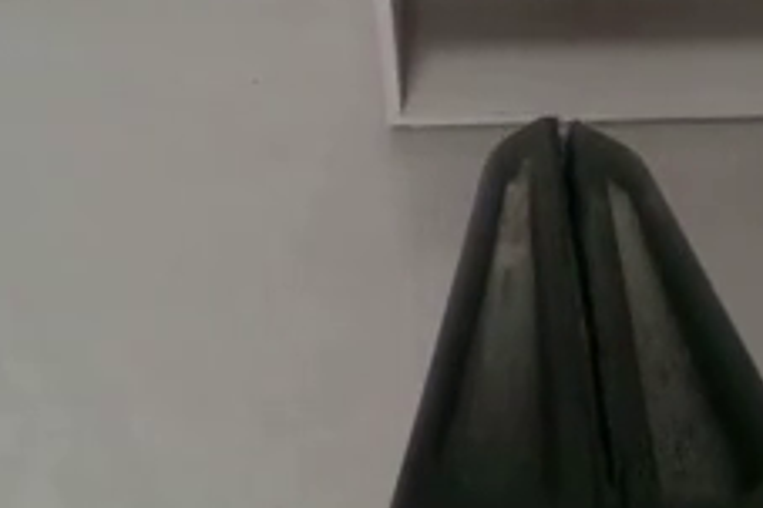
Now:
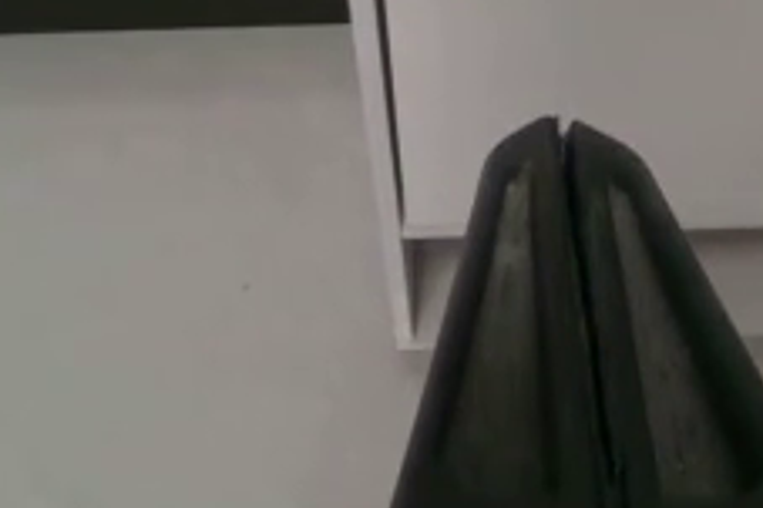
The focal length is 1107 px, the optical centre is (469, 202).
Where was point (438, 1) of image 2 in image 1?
out of view
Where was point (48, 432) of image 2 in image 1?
[87, 192]
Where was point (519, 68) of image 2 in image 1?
out of view
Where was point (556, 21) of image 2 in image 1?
out of view
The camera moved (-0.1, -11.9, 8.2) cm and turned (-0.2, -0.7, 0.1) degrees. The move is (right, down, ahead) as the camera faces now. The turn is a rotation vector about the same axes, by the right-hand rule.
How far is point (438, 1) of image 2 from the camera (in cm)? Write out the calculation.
Match in image 1: out of view, so can't triangulate
Estimated depth ≈ 34.1 cm
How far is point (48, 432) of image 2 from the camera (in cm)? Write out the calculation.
Match in image 1: (87, 192)
Lens distortion: small
Corrected for the turn = (87, 192) rotated by (0.2, 0.7, -0.1) degrees = (102, 189)
Shift in y = 189 - 432 = -243 px
Pixels from centre = 189 - 202 = -13 px
Depth = (focal length * move down - pixels from centre * move ahead) / shift = (1107 * (-11.9) - (-13) * 8.2) / (-243) = (-13173.3 - (-106.6)) / (-243) = -13066.7 / (-243) = 53.8 cm
